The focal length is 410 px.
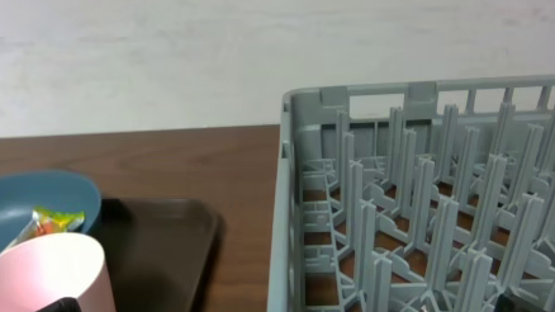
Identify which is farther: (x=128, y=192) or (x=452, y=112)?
(x=128, y=192)

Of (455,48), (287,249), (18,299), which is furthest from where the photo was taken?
(455,48)

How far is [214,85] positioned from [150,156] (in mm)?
137

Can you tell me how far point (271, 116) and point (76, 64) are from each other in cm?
29.1

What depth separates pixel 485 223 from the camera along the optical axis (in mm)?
328

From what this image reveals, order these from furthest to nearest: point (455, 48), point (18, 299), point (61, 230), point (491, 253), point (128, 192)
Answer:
1. point (455, 48)
2. point (128, 192)
3. point (61, 230)
4. point (491, 253)
5. point (18, 299)

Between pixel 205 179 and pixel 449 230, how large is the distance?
0.30m

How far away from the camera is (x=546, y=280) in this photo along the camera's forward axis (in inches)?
11.59

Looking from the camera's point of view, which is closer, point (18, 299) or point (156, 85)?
point (18, 299)

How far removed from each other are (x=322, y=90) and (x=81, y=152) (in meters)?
0.36

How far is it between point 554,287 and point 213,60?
48.2cm

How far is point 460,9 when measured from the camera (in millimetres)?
538

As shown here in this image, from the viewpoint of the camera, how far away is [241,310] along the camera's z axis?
31.0 cm

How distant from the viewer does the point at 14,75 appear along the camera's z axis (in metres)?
0.61

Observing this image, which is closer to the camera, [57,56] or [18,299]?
[18,299]

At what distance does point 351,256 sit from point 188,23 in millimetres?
389

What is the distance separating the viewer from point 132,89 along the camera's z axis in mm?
612

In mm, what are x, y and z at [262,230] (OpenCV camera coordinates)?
(-14, 73, 399)

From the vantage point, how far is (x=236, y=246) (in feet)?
1.25

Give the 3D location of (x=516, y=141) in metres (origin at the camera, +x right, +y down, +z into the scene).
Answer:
(0.270, -0.016, 0.463)

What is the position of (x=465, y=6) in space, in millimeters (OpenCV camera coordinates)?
(241, -190, 536)

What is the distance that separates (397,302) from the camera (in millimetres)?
277

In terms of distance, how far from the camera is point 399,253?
0.33 meters
